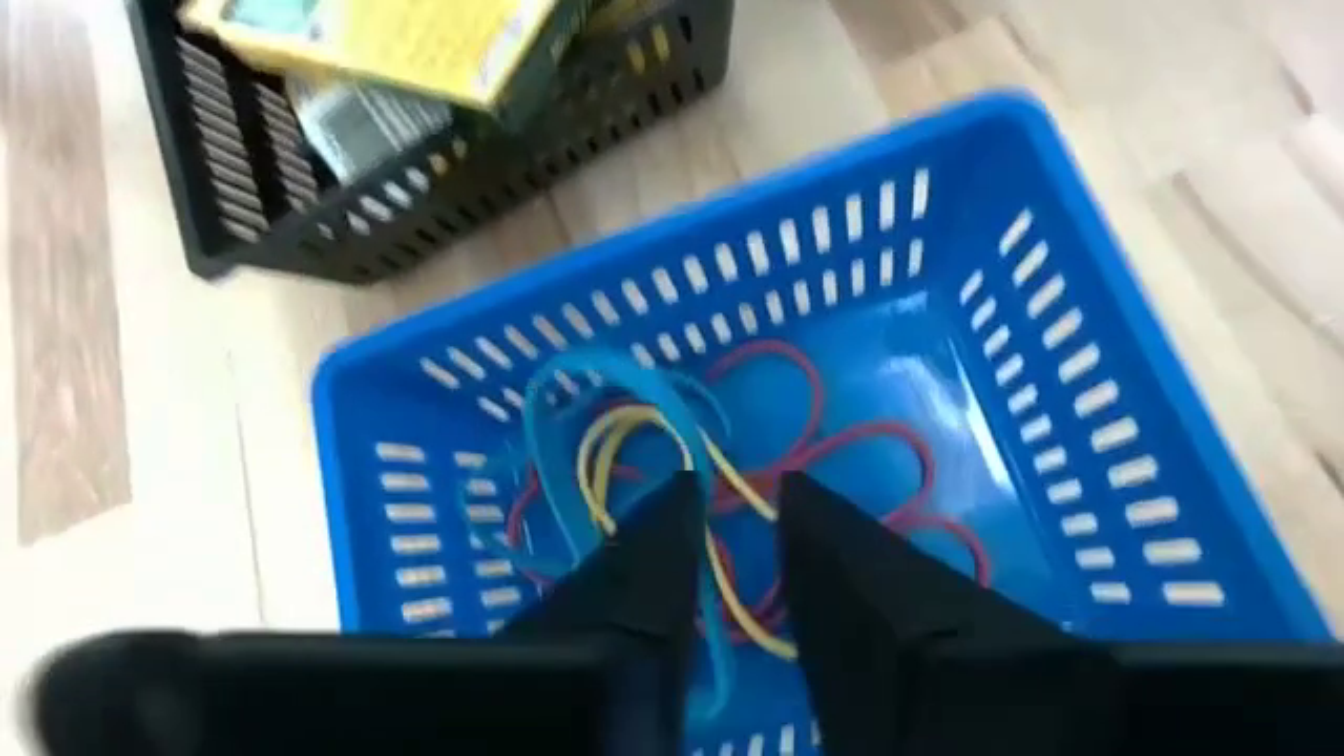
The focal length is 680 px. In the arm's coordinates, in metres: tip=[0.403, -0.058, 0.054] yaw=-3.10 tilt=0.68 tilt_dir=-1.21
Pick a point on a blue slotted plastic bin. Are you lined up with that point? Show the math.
Blue slotted plastic bin: pixel (916, 255)
Going straight down, the gripper lands at: (778, 526)
Error right in the picture: about 0.037 m
Error up in the picture: about 0.061 m
Picture right, in the arm's axes = (cos(yaw), sin(yaw)) = (cos(-3.10), sin(-3.10)) = (-0.999, -0.042)
Picture up, in the arm's axes = (-sin(yaw), cos(yaw)) = (0.042, -0.999)
Move = error right * picture right + error up * picture up = 0.037 * (-0.999, -0.042) + 0.061 * (0.042, -0.999) = (-0.034, -0.062) m
New position = tip + move = (0.403, -0.058) + (-0.034, -0.062) = (0.369, -0.120) m
Length of the move = sqrt((-0.034)^2 + (-0.062)^2) = 0.071 m
Lined up (within 0.02 m)? 0.071 >= 0.02, so no
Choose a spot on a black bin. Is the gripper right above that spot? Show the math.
Black bin: pixel (232, 127)
Going straight down, the gripper lands at: (778, 526)
Error right in the picture: about -0.151 m
Error up in the picture: about 0.113 m
Picture right, in the arm's axes = (cos(yaw), sin(yaw)) = (cos(-3.10), sin(-3.10)) = (-0.999, -0.042)
Picture up, in the arm's axes = (-sin(yaw), cos(yaw)) = (0.042, -0.999)
Move = error right * picture right + error up * picture up = -0.151 * (-0.999, -0.042) + 0.113 * (0.042, -0.999) = (0.156, -0.107) m
New position = tip + move = (0.403, -0.058) + (0.156, -0.107) = (0.559, -0.165) m
Length of the move = sqrt(0.156^2 + (-0.107)^2) = 0.189 m
Lined up (within 0.02 m)? 0.189 >= 0.02, so no
